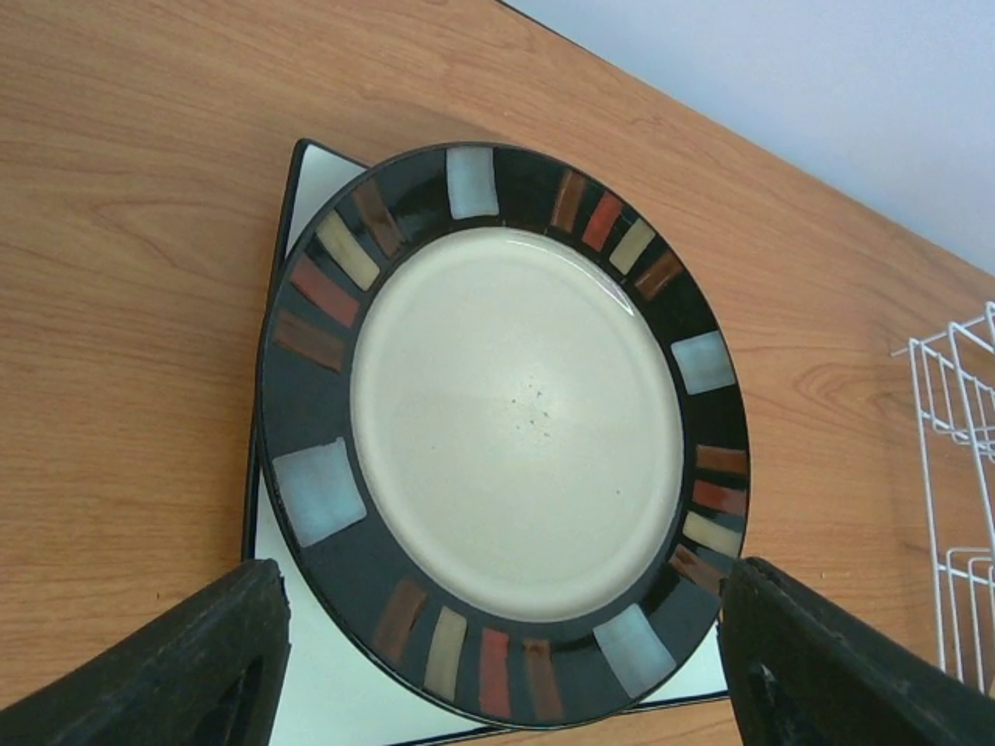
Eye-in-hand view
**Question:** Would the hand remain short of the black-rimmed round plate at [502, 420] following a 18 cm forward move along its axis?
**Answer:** Nope

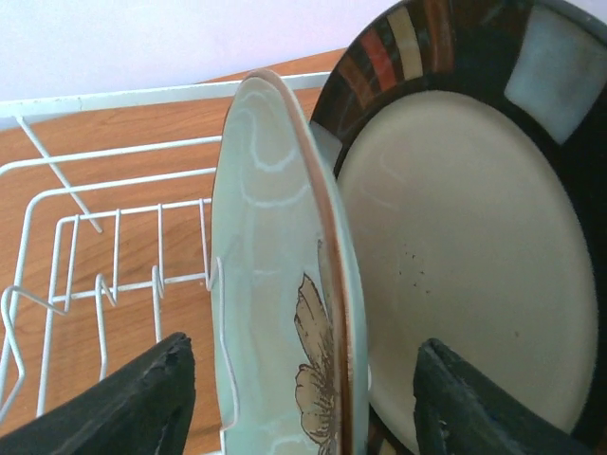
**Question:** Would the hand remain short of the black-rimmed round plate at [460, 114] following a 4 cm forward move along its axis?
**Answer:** Yep

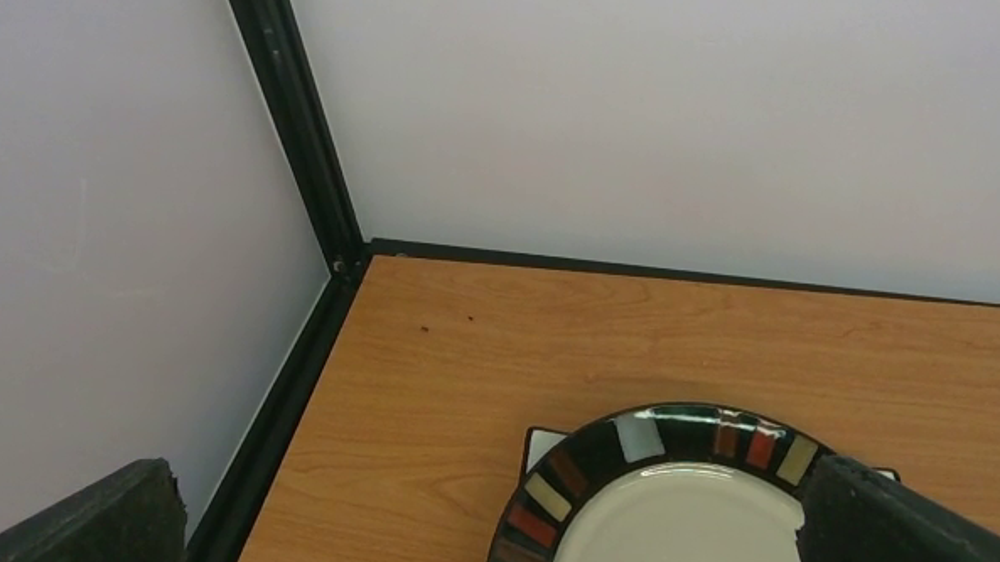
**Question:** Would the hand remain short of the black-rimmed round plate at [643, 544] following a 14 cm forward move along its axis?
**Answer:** Yep

